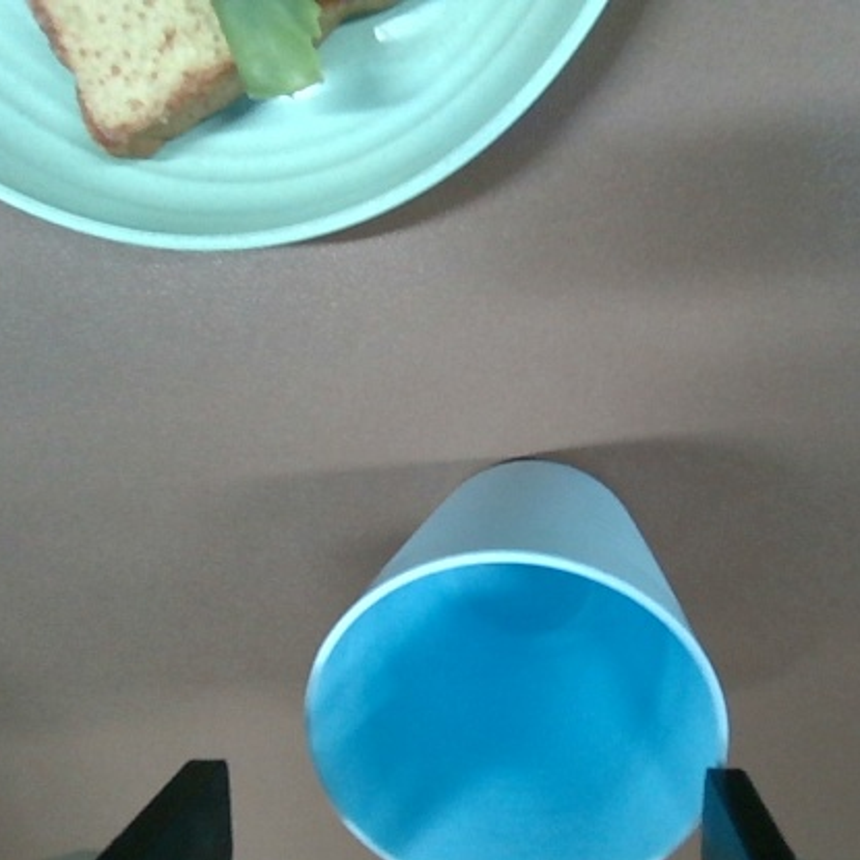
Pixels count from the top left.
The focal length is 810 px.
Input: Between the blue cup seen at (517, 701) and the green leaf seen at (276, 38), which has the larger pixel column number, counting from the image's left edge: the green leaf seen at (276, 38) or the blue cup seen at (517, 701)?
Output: the blue cup
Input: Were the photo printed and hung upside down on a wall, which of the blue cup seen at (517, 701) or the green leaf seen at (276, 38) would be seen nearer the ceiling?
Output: the blue cup
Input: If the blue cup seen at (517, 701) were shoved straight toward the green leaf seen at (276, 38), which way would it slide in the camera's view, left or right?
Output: left
